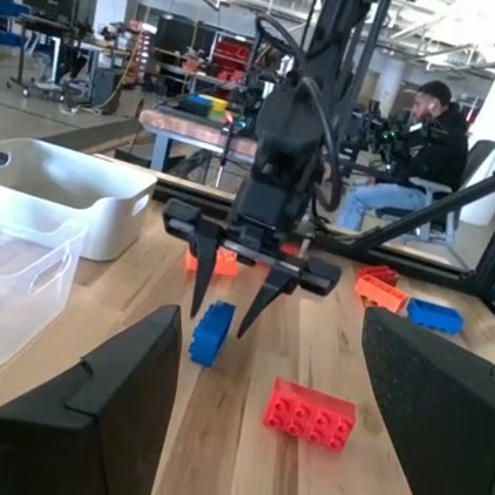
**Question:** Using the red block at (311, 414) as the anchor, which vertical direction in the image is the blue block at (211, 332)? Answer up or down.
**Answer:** up

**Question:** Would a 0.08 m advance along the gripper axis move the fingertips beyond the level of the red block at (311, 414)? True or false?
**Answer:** false

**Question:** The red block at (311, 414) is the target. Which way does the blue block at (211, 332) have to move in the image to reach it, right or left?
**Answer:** right

